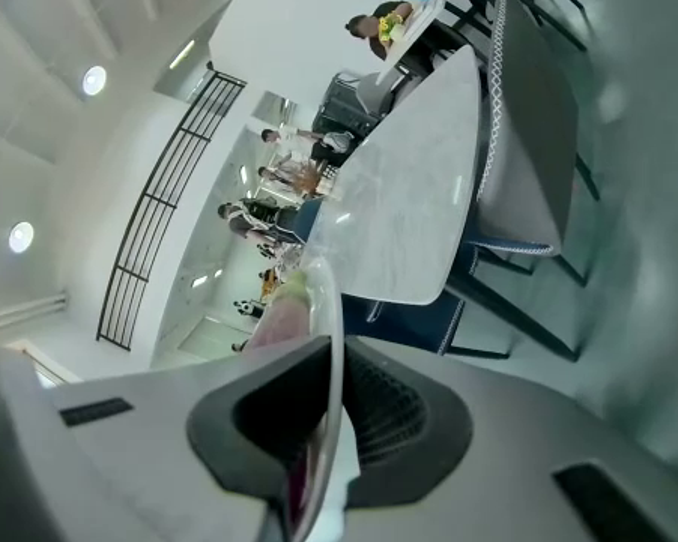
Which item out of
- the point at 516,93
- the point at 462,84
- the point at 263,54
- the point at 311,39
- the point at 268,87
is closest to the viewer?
the point at 516,93

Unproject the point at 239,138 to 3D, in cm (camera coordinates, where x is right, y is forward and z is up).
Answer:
(-212.1, 403.6, 271.0)

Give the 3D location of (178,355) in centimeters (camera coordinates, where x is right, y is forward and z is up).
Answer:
(-385.4, 485.3, -216.0)

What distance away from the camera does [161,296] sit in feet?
12.70

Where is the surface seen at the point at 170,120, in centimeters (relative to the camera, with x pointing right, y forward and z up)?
(-361.3, 348.7, 301.0)

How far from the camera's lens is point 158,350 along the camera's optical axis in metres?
4.24

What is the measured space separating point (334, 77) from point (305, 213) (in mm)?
2732

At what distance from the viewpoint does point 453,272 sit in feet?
1.09

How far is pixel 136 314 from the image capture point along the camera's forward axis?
12.373 ft

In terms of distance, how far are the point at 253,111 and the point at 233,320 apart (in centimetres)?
586.6

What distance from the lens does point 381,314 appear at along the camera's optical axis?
3.136 ft

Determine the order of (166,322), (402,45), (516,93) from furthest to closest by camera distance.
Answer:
1. (166,322)
2. (402,45)
3. (516,93)

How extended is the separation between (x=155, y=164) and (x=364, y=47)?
14.492 feet

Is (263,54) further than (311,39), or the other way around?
(263,54)

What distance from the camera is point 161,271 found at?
3830 millimetres

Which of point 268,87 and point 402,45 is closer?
point 402,45

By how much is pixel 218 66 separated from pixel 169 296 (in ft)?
16.36

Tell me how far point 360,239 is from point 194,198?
4499 millimetres

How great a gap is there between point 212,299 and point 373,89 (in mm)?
6841

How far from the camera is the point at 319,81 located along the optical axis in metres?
3.16

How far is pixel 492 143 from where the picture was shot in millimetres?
218

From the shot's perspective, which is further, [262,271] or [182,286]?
[262,271]

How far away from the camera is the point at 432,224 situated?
13.64 inches
